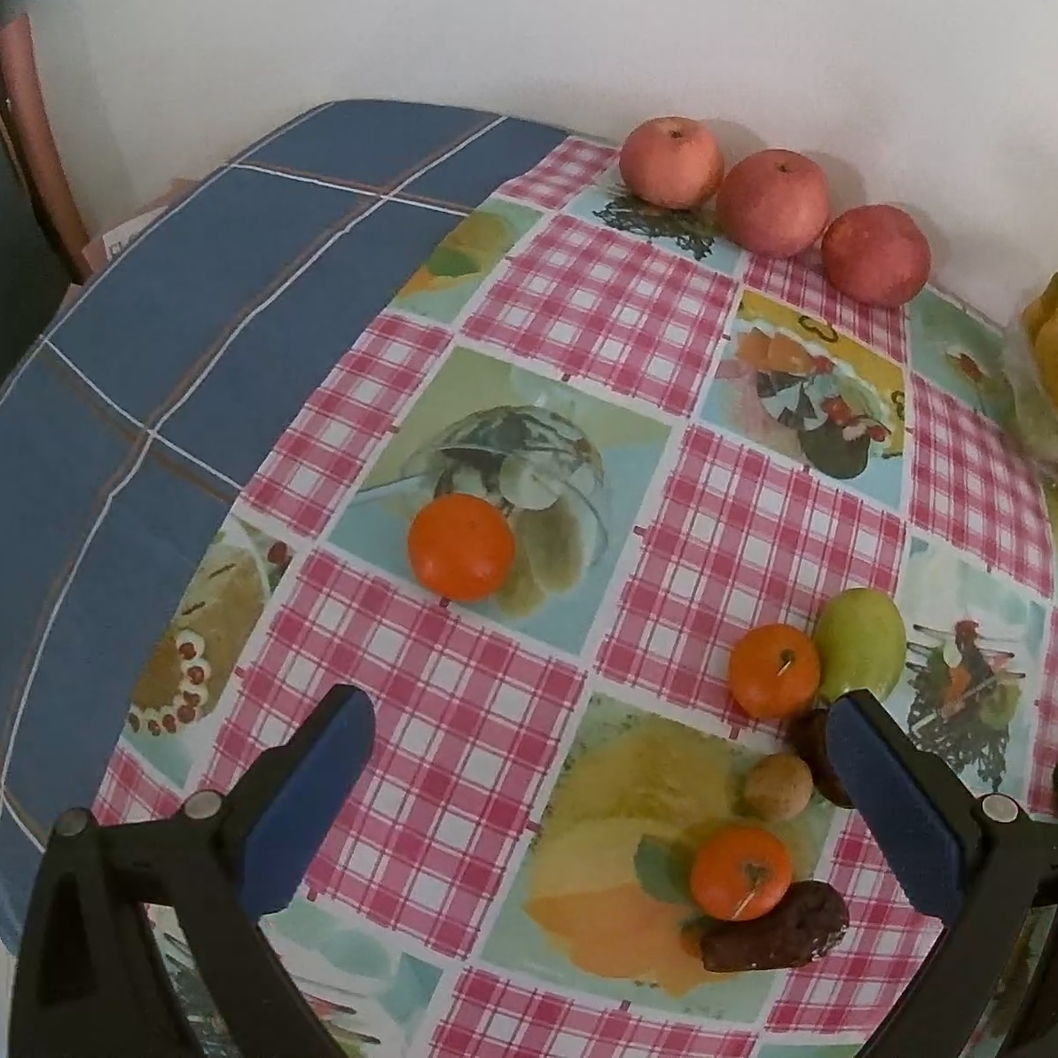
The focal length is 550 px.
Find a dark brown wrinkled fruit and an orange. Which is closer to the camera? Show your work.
Dark brown wrinkled fruit: pixel (806, 923), depth ≈ 14.2 cm
Orange: pixel (461, 539), depth ≈ 18.3 cm
Compare the depths: 14.2 < 18.3
Closer: dark brown wrinkled fruit
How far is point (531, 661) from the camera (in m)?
0.196
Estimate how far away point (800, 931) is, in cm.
14.1
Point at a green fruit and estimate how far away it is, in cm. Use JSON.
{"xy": [860, 635], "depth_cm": 18.3}
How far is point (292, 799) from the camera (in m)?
0.068
